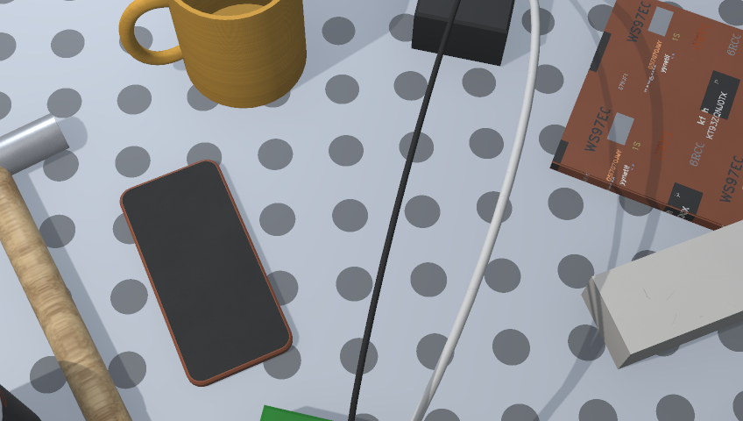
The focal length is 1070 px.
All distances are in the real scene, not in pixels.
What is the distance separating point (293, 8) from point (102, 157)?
0.174 meters

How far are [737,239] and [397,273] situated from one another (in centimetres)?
22.2

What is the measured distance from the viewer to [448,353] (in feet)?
1.831

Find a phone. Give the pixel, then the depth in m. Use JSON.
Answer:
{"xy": [205, 273], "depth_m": 0.705}

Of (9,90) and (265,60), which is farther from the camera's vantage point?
(9,90)

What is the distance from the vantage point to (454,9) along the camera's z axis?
0.618 metres

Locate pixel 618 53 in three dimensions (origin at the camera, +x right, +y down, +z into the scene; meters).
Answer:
(0.179, -0.114, 0.775)

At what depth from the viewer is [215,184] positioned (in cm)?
73.1

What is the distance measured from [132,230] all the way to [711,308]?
0.379 metres

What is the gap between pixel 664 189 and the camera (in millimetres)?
732

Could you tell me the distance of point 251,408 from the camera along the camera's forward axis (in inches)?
26.69

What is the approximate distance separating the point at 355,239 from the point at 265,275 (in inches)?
2.61

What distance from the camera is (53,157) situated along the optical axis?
0.747 metres

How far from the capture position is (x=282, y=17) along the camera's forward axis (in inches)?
27.03

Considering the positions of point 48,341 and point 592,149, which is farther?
point 592,149

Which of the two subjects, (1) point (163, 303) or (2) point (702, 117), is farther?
(2) point (702, 117)

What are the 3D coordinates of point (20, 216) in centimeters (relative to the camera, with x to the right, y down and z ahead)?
(-23.1, 0.4, 70.3)

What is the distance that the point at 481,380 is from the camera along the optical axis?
2.255ft
